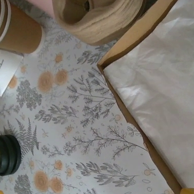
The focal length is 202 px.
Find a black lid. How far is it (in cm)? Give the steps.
Pixel: (2, 154)
Endpoints: (2, 135), (2, 175)
Span in the image = 175 − 135 = 40 px
Physical span ≈ 8.7 cm
Distance = focal length × physical span / span in the image = 202 × 8.7 / 40 = 43.9 cm
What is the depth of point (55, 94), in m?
0.379
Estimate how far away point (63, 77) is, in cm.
37.1
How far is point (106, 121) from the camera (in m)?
0.317
